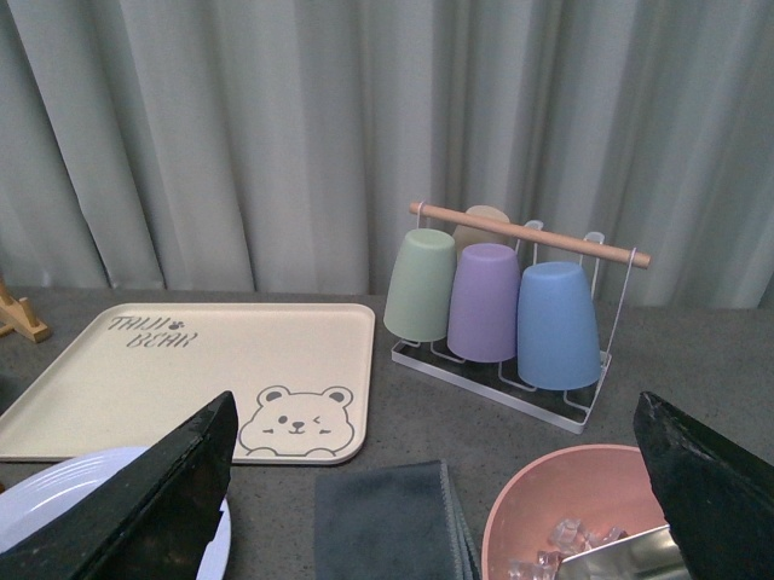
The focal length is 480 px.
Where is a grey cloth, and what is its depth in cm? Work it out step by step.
Pixel: (388, 522)
Edge pixels: (316, 520), (463, 520)
Apparent size = 463 - 316 = 147 px
Physical size ≈ 11.8 cm
Depth = focal length * physical size / apparent size = 480 * 11.8 / 147 = 38.5 cm
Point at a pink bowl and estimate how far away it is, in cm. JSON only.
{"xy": [598, 483], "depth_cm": 34.3}
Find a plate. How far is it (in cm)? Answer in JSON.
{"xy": [44, 496], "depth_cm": 40.0}
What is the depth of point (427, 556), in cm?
35.6
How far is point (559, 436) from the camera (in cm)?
47.5
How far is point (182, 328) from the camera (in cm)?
65.4
